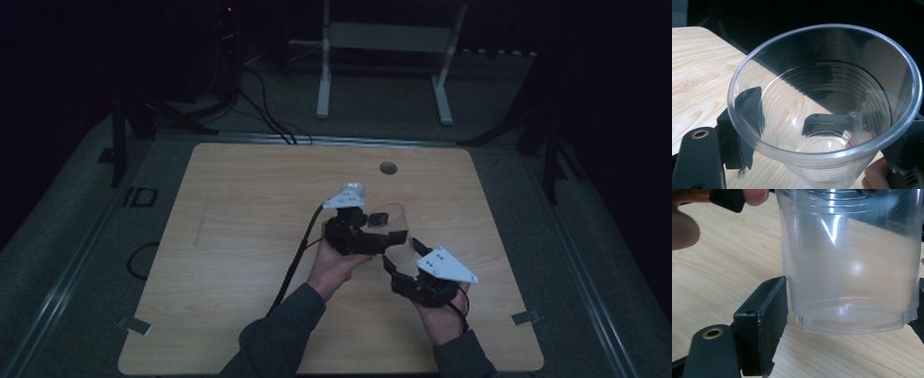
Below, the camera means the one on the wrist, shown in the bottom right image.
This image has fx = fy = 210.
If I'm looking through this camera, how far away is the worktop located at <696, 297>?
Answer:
Approximately 286 millimeters.
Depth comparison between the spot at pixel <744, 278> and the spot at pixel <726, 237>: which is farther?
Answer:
the spot at pixel <726, 237>
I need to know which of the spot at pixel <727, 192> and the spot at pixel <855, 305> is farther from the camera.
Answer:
The spot at pixel <727, 192> is farther.
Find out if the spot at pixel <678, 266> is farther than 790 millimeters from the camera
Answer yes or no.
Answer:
no
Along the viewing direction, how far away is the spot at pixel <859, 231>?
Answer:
Roughly 73 millimeters.
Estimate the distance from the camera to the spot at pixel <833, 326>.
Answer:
It's about 74 millimeters away.
